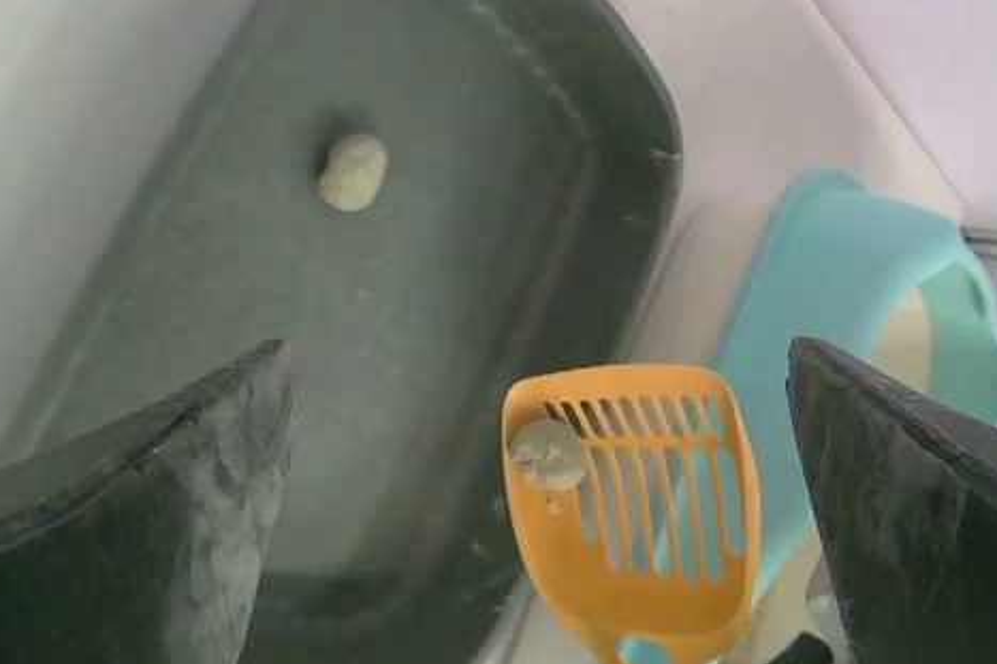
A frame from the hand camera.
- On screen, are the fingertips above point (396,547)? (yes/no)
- Yes.
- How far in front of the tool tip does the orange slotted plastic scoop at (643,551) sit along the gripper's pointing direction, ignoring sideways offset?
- 40 mm or so.
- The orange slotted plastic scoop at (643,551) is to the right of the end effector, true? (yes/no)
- Yes
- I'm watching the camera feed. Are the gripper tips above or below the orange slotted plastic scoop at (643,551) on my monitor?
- The gripper tips appear above the orange slotted plastic scoop at (643,551) in the frame.
